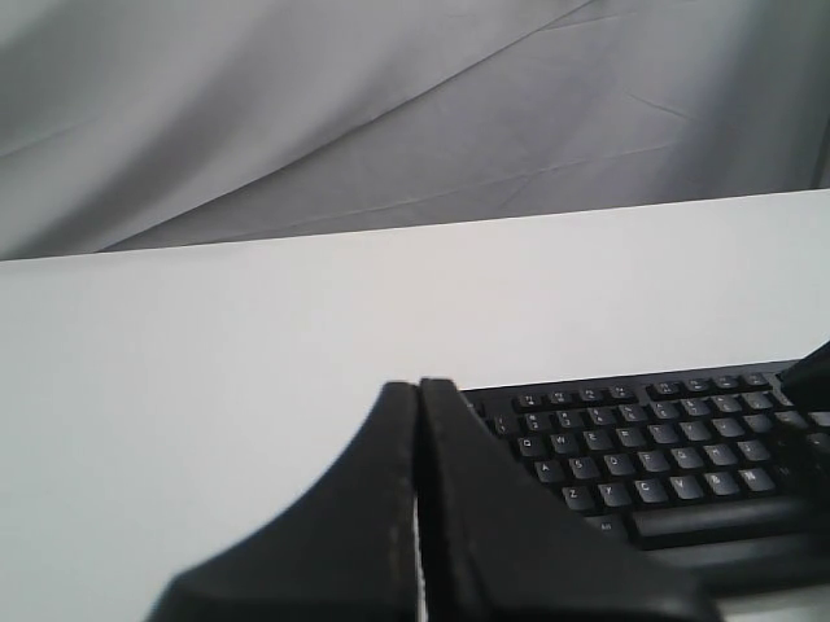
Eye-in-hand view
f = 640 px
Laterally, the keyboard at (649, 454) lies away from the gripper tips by 124 millimeters right.
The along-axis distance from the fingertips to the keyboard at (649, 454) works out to 188 millimeters.
